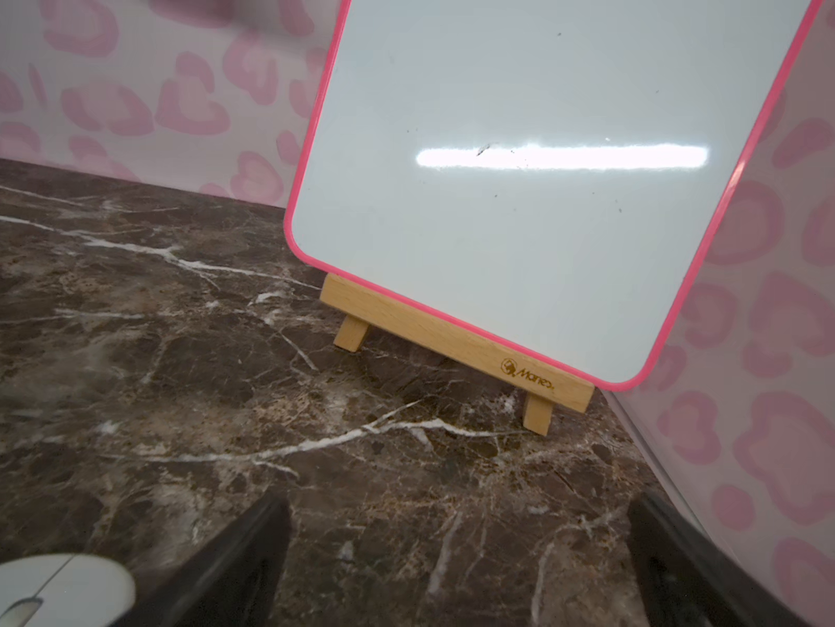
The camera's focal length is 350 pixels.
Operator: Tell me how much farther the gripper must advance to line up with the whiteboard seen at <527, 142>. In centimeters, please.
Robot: 19.3 cm
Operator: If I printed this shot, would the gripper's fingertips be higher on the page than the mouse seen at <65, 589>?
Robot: Yes
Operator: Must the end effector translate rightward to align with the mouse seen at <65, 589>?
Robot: No
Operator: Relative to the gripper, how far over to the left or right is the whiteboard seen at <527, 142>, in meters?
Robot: Right: 0.047 m
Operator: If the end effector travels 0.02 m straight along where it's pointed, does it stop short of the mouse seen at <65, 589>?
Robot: No
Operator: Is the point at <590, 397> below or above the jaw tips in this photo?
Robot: Above
